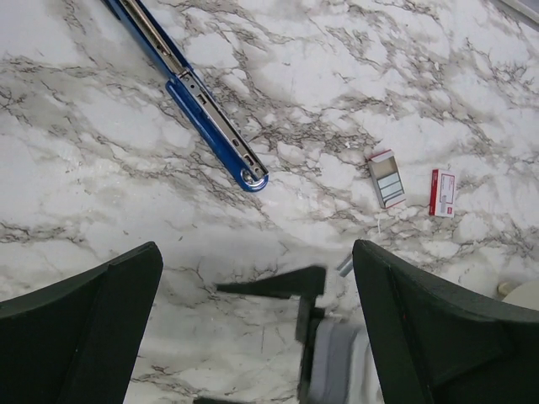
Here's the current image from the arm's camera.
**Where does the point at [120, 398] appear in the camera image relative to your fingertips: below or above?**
Below.

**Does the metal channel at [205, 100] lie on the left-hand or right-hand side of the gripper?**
Left.

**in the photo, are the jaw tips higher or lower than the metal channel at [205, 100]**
Lower.

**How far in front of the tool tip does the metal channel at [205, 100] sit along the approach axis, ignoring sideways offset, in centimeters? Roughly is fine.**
Roughly 22 cm.

